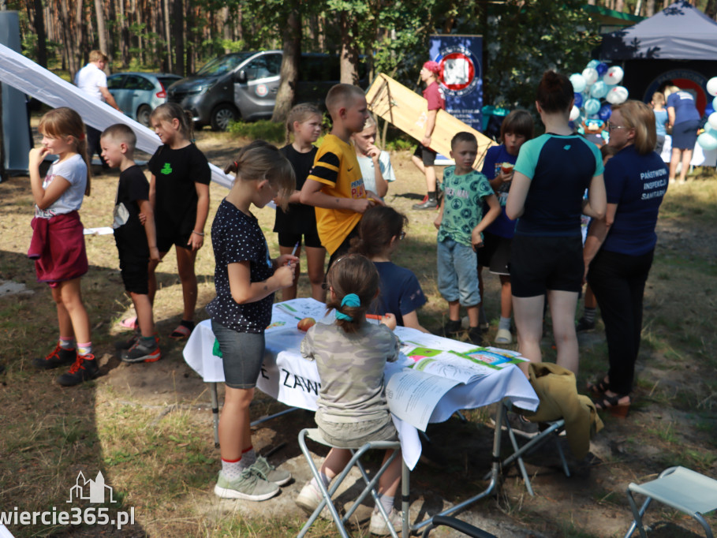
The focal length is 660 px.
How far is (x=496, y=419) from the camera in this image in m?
3.05

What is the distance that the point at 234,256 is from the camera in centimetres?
285

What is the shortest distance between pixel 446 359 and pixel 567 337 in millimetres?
937

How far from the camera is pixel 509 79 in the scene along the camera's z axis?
561 inches

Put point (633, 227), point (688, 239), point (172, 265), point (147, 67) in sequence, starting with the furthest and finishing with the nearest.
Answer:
point (147, 67) → point (688, 239) → point (172, 265) → point (633, 227)

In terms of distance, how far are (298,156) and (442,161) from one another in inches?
343

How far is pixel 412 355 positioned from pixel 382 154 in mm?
3653

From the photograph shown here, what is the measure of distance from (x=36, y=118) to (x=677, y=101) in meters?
17.3

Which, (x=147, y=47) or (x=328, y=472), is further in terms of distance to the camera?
(x=147, y=47)

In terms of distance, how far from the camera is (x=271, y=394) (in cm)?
329

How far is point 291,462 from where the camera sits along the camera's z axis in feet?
11.6

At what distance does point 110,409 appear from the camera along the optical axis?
405cm

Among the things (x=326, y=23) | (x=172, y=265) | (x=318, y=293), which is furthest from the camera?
(x=326, y=23)

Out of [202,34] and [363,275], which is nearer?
[363,275]

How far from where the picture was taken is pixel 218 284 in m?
3.01

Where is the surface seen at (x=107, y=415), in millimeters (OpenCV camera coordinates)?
(-1510, 881, 3971)

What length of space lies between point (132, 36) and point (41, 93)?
168 feet

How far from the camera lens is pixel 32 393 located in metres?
4.20

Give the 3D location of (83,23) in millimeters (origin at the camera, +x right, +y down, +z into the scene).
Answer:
(-17040, -15211, 40855)

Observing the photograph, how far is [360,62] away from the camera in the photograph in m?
16.1

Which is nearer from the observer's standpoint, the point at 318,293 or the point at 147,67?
the point at 318,293

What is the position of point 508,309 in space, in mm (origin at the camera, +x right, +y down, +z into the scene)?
(1179, 320, 5151)

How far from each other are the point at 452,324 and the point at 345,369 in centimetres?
263
